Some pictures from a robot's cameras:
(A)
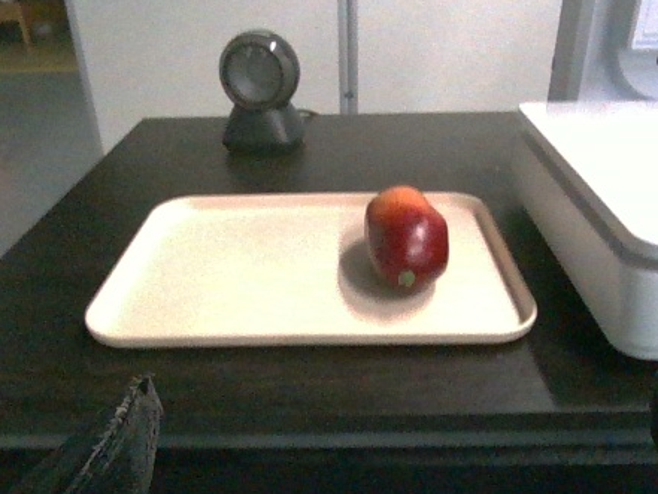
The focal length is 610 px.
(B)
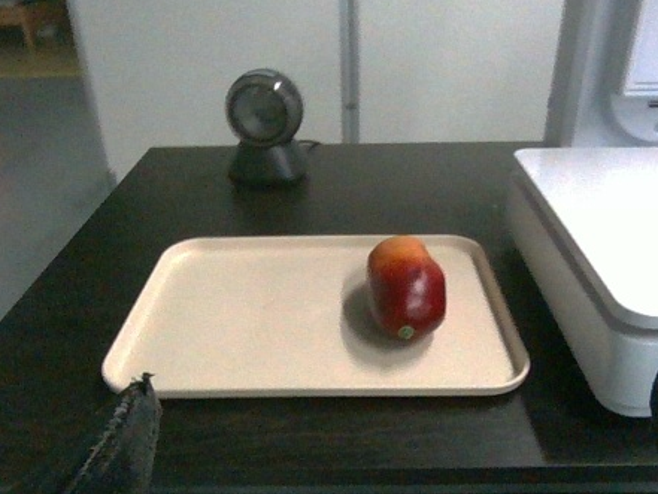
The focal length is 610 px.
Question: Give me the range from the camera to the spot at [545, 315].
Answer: 482 mm.

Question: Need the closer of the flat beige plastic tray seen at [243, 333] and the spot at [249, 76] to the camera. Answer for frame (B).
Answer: The flat beige plastic tray seen at [243, 333].

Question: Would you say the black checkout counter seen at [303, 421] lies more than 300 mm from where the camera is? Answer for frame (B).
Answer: Yes

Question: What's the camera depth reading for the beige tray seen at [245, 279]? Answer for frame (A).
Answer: 463 mm from the camera.

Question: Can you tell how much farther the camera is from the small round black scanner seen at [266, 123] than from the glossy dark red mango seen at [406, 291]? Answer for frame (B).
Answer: I'd say 293 mm.

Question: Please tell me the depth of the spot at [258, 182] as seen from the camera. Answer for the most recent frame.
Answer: 740 mm from the camera.

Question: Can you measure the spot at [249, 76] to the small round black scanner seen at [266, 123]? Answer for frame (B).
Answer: It's about 56 mm.

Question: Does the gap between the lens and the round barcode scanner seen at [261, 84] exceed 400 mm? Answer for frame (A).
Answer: Yes

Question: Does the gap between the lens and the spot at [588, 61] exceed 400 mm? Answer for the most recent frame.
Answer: Yes

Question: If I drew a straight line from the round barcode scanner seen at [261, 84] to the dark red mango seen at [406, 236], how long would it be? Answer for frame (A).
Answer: Best guess: 368 mm.

